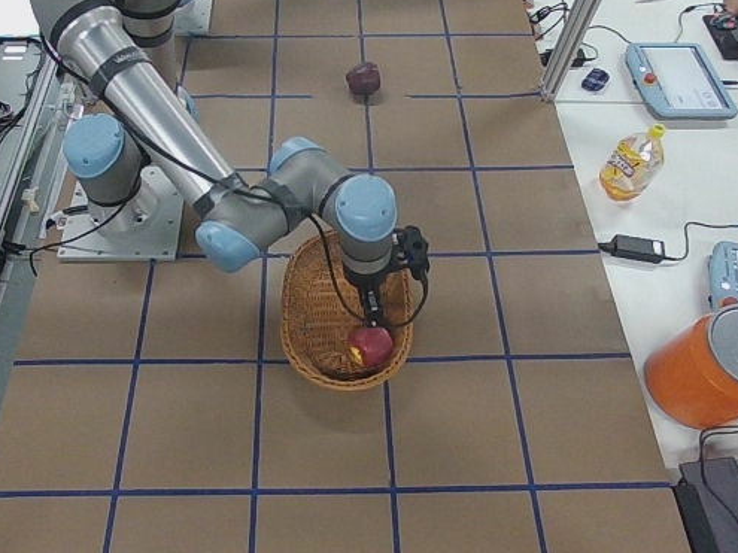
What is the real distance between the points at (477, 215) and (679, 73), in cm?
82.7
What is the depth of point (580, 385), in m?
1.033
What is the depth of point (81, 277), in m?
1.156
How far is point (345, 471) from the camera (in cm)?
96.1
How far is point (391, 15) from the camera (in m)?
1.583
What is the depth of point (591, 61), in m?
1.584
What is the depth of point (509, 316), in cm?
110.6
